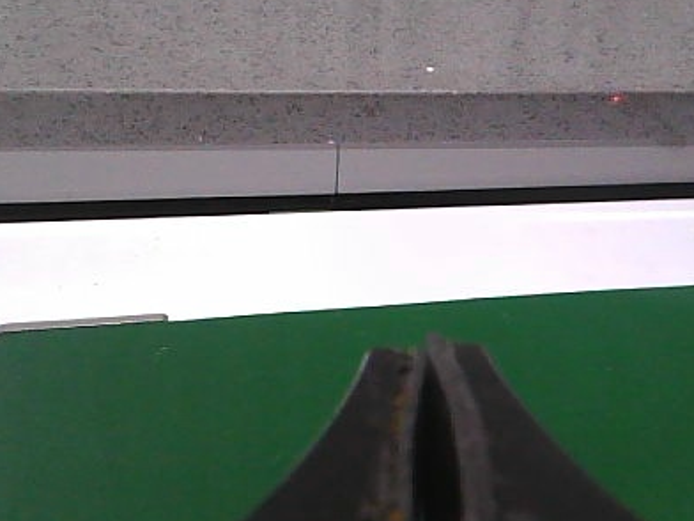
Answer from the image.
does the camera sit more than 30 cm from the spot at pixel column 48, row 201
Yes.
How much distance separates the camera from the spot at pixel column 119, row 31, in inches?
24.3
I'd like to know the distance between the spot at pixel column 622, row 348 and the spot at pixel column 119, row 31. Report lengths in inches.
16.0
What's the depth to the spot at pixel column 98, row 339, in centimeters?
41.3
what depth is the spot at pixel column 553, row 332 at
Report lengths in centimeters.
42.4
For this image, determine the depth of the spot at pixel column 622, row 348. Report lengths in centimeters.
41.6
